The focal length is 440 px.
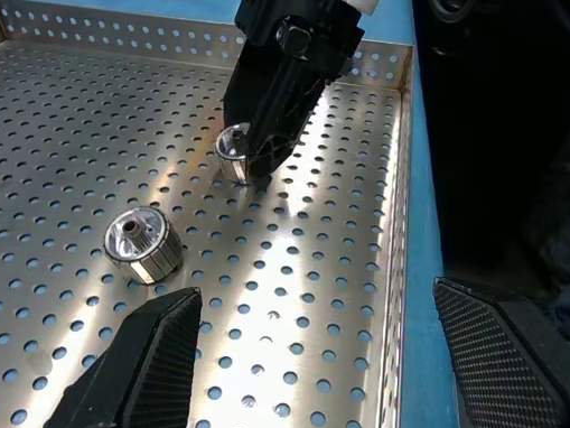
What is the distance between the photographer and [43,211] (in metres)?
0.272

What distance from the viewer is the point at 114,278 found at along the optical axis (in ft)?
0.776

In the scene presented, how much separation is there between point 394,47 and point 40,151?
0.285 metres

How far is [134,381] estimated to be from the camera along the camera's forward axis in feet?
0.222

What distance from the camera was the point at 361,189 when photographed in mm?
290

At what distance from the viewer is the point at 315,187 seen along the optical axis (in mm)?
293

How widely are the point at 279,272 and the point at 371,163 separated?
115 millimetres

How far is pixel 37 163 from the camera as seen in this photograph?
1.007ft

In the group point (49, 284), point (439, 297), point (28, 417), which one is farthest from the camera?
point (49, 284)

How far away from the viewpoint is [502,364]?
0.076 m

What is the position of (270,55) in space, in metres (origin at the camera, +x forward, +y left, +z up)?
(0.258, 0.008, 0.091)

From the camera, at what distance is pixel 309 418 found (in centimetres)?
18.4

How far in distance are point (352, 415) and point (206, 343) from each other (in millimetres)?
75

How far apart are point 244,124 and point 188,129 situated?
3.15 inches

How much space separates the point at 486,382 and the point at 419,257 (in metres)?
0.173

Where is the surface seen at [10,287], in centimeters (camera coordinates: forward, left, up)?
(23.0, 14.7, -3.9)

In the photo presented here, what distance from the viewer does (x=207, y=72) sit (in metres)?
0.408

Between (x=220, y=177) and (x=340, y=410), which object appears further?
(x=220, y=177)

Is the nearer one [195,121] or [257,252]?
[257,252]

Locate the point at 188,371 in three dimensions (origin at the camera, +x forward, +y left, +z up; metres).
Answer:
(0.093, 0.021, -0.034)

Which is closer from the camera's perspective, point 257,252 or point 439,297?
point 439,297

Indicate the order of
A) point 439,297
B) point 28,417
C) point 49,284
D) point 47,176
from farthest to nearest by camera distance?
1. point 47,176
2. point 49,284
3. point 28,417
4. point 439,297
